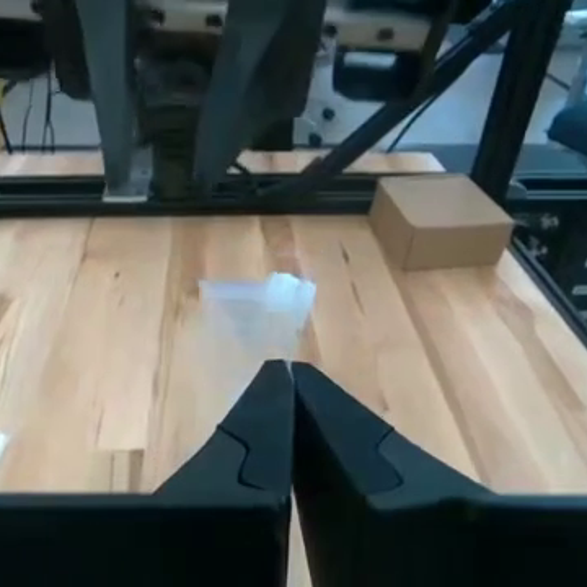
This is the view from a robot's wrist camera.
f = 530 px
### Could you tell me the width of the cardboard box?
134 mm.

### What's the distance to the cardboard box from the camera position?
507 mm.

